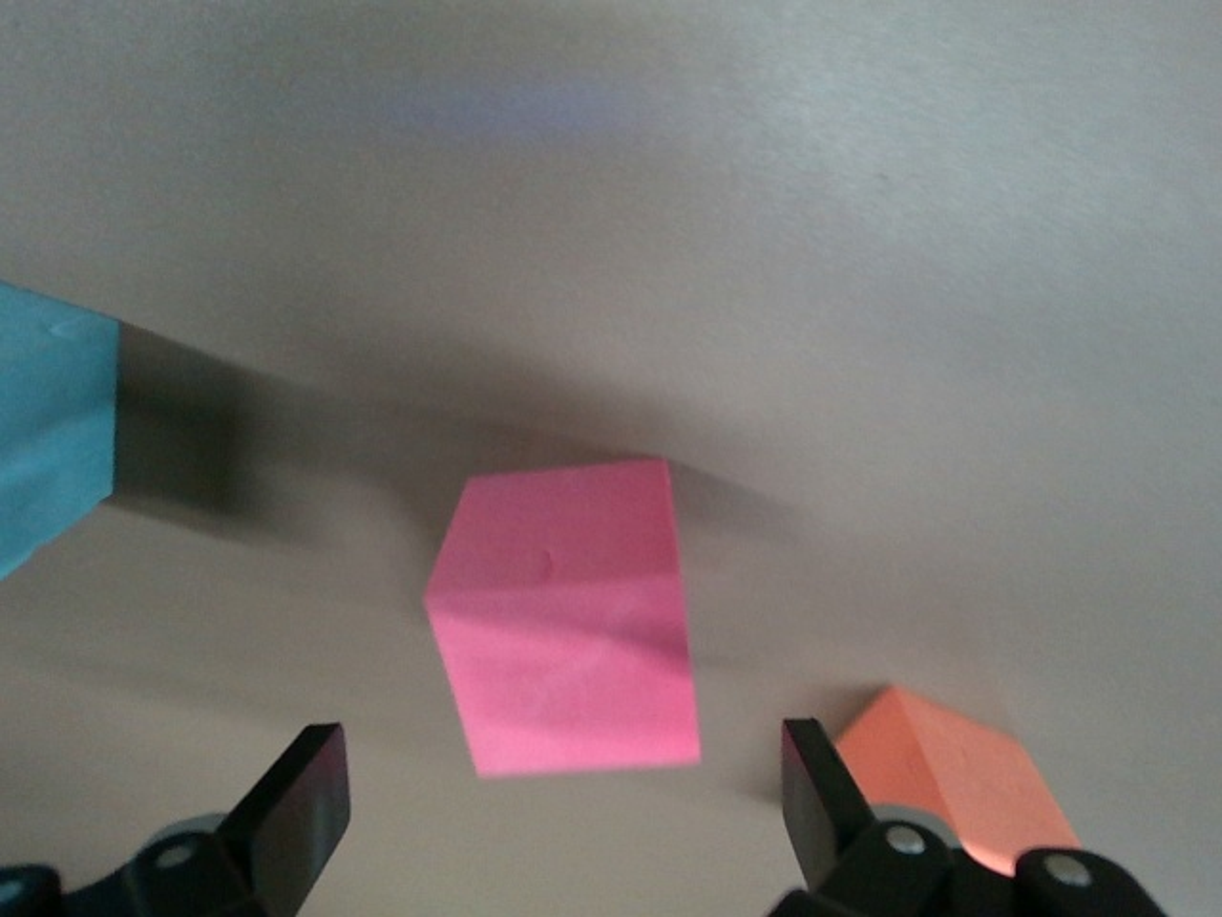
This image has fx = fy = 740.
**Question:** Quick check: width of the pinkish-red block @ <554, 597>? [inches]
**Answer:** The span of the pinkish-red block @ <554, 597> from edge to edge is 2.3 in.

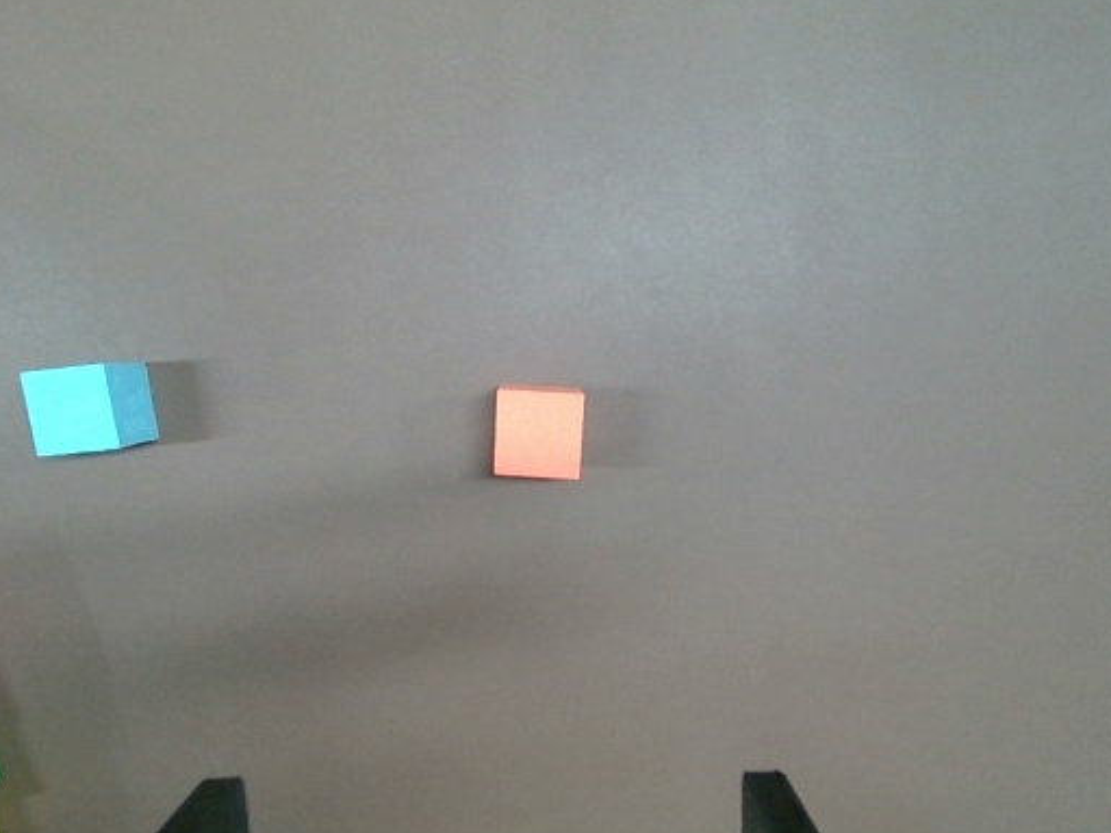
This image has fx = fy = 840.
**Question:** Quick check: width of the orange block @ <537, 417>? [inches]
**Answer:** The span of the orange block @ <537, 417> from edge to edge is 2.3 in.

